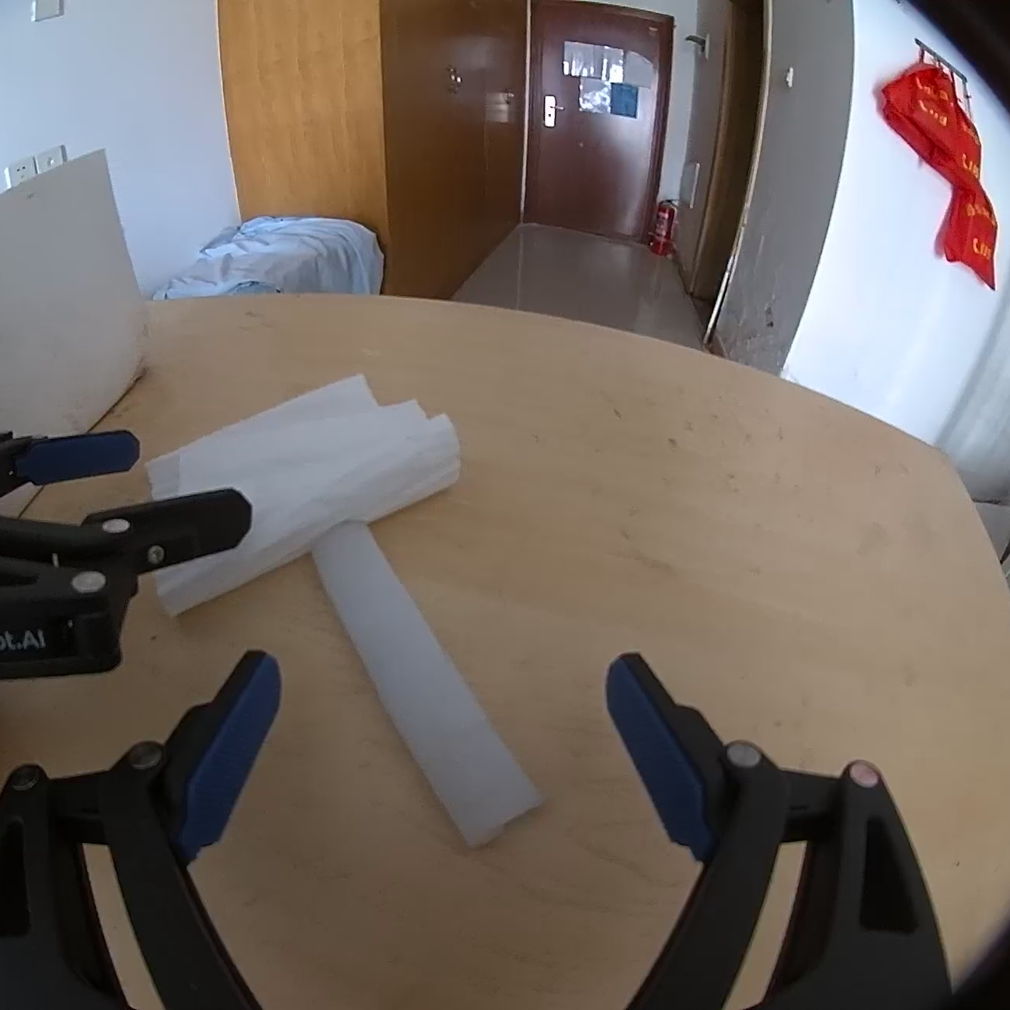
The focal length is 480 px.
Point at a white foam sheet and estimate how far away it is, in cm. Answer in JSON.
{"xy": [473, 773], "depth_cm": 11.2}
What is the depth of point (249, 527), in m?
0.139
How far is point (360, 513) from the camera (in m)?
0.163
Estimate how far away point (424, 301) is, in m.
0.307
